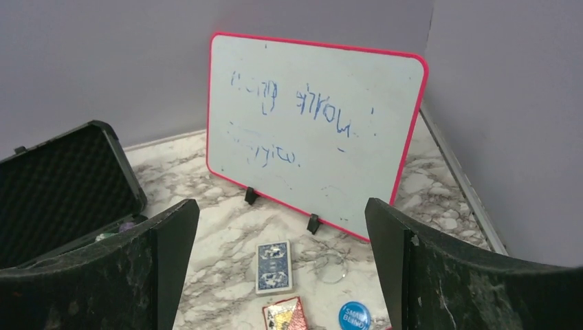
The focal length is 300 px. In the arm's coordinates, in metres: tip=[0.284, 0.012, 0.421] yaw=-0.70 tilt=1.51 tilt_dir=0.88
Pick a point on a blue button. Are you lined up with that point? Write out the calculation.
Blue button: at (355, 315)
Where the gripper would land if lowered vertically: (342, 328)
Error right in the picture ≈ 0.022 m
Error up in the picture ≈ 0.016 m
Picture right, in the arm's axes = (cos(yaw), sin(yaw)) = (cos(-0.70), sin(-0.70)) = (0.765, -0.644)
Picture up, in the arm's axes = (-sin(yaw), cos(yaw)) = (0.644, 0.765)
Move = error right * picture right + error up * picture up = 0.022 * (0.765, -0.644) + 0.016 * (0.644, 0.765) = (0.027, -0.002) m
New position = tip + move = (0.284, 0.012) + (0.027, -0.002) = (0.311, 0.010) m
Distance to move = sqrt(0.027^2 + (-0.002)^2) = 0.027 m
Lined up (within 0.02 m)? 0.027 >= 0.02, so no
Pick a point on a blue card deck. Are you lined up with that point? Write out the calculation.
Blue card deck: at (273, 256)
Where the gripper would land if lowered vertically: (342, 328)
Error right in the picture ≈ -0.112 m
Error up in the picture ≈ 0.119 m
Picture right, in the arm's axes = (cos(yaw), sin(yaw)) = (cos(-0.70), sin(-0.70)) = (0.765, -0.644)
Picture up, in the arm's axes = (-sin(yaw), cos(yaw)) = (0.644, 0.765)
Move = error right * picture right + error up * picture up = -0.112 * (0.765, -0.644) + 0.119 * (0.644, 0.765) = (-0.009, 0.163) m
New position = tip + move = (0.284, 0.012) + (-0.009, 0.163) = (0.275, 0.175) m
Distance to move = sqrt((-0.009)^2 + 0.163^2) = 0.163 m
Lined up (within 0.02 m)? 0.163 >= 0.02, so no
